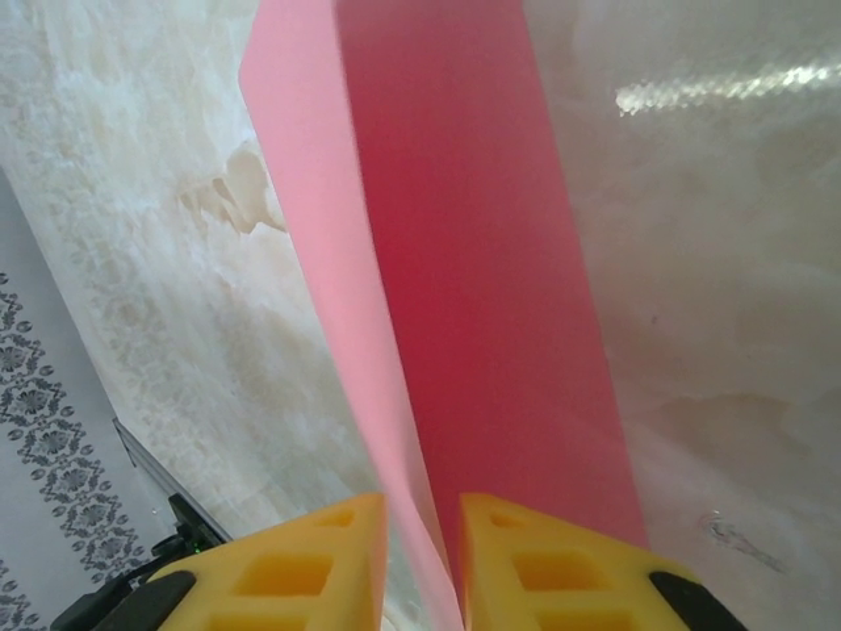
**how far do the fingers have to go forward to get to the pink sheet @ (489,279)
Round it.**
3 cm.

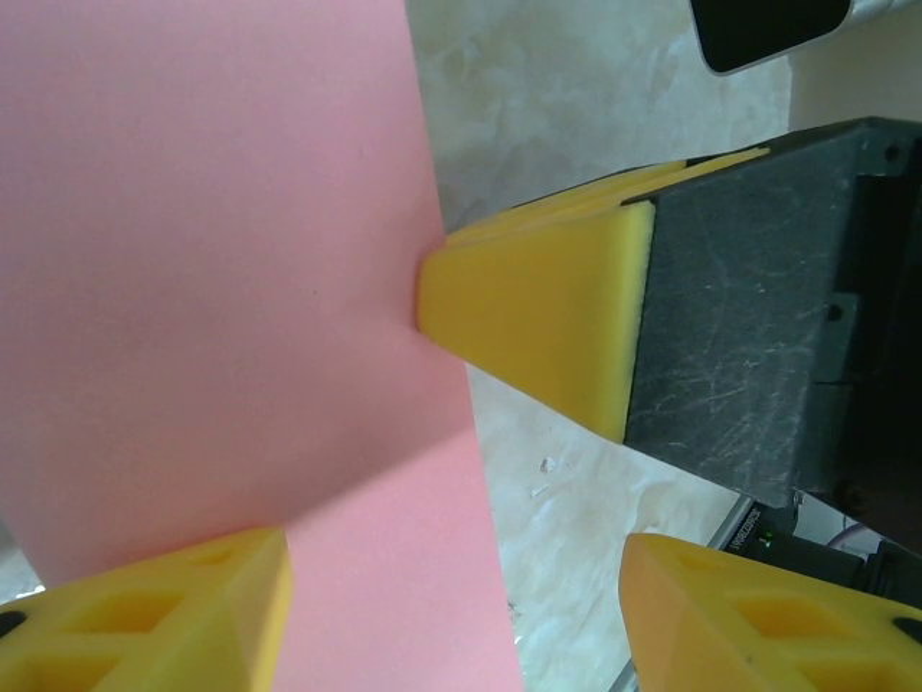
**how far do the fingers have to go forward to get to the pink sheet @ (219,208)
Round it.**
1 cm.

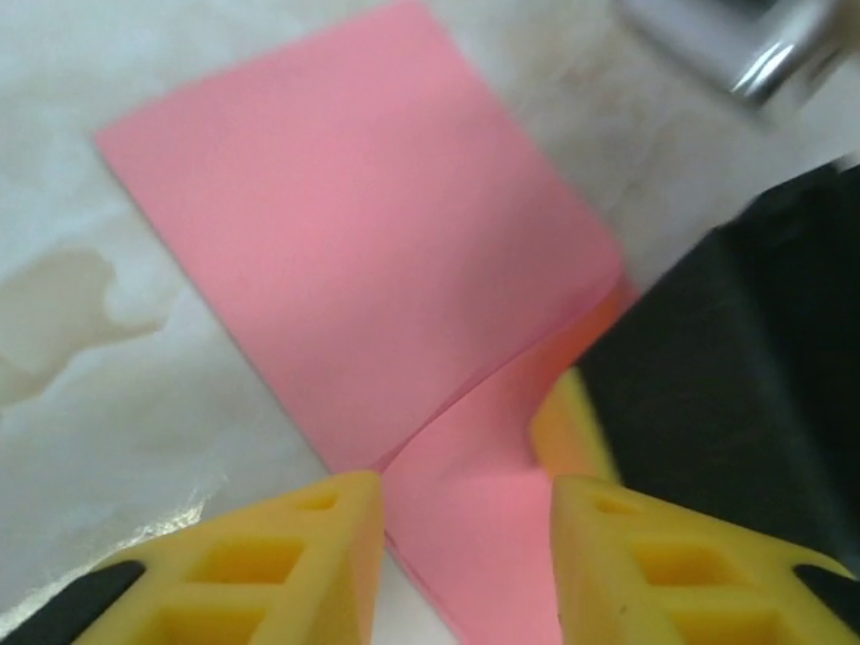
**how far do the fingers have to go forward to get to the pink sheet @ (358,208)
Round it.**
8 cm.

